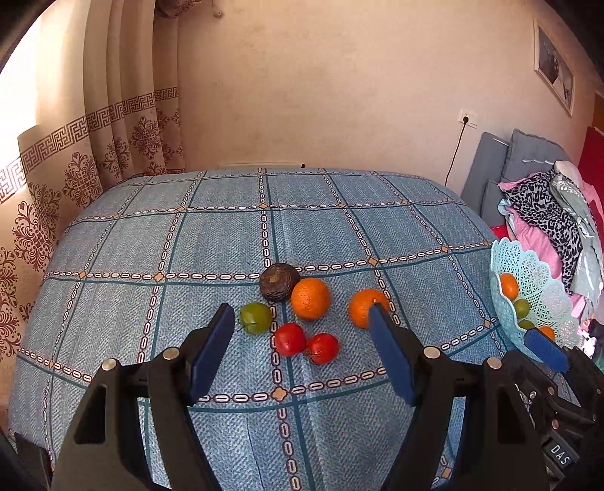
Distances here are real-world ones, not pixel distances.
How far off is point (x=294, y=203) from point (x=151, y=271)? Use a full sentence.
The distance of point (x=151, y=271) from point (x=294, y=203) is about 9.2 in.
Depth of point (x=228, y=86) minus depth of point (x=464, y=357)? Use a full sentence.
Taking point (x=464, y=357) as the reference, point (x=228, y=86) is farther away by 24.2 in.
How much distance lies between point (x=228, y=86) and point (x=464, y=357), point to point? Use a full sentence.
The real-world distance between point (x=228, y=86) and point (x=464, y=357) is approximately 44.5 in.
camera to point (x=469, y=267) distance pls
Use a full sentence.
Seen from the camera, point (x=469, y=267) lies at a depth of 11.0 in.
